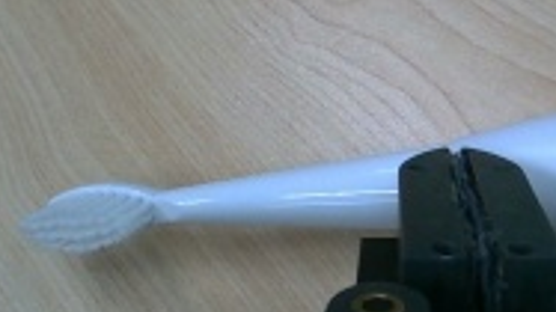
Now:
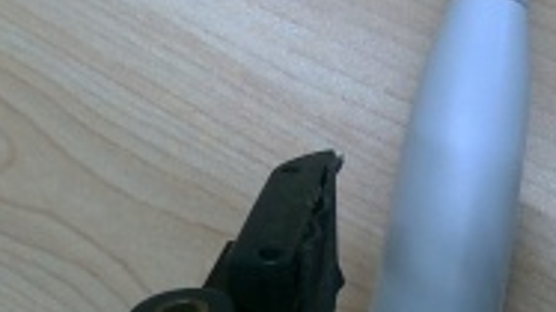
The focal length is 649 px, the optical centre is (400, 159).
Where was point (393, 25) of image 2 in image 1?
out of view
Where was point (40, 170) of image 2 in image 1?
[384, 8]
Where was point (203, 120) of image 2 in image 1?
out of view
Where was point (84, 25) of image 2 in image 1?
out of view
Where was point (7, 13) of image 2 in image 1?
out of view
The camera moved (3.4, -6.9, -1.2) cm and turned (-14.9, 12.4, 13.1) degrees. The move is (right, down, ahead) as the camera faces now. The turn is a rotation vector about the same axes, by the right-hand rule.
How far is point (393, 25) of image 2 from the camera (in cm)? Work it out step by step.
In image 1: out of view, so can't triangulate
Depth ~ 14.4 cm
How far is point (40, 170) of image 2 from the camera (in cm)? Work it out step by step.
In image 1: (384, 8)
Lens distortion: small
Corrected for the turn = (384, 8) rotated by (14.9, -12.4, -13.1) degrees = (171, -168)
Disparity in y = -168 - 170 = -338 px
Pixels from centre = -168 - 159 = -327 px
Depth = (focal length * move down - pixels from centre * move ahead) / disparity = (649 * (-6.9) - (-327) * (-1.2)) / (-338) = (-4478.1 - 392.4) / (-338) = -4870.5 / (-338) = 14.4 cm
